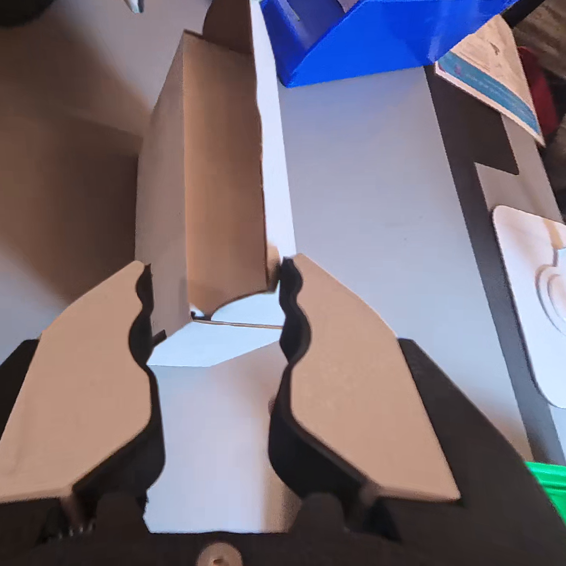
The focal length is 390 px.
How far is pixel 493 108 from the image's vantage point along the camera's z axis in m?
0.597

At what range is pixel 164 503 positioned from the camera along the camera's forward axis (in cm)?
21.1

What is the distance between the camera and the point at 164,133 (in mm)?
205

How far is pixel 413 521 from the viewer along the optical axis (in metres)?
0.061

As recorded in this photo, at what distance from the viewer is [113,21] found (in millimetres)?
305

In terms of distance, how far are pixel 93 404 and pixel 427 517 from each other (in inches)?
2.33

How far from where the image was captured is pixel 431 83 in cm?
53.3

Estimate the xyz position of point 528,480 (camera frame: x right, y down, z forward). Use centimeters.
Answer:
(3.8, 3.2, 7.0)

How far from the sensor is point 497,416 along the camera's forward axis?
38.6 centimetres

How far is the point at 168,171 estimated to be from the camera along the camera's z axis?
0.623 feet

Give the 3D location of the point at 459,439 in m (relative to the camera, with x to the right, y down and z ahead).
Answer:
(0.030, 0.028, 0.075)

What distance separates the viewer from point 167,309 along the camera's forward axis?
170 mm

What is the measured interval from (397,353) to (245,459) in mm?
187

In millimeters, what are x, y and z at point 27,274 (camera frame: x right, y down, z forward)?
(-151, -5, 210)
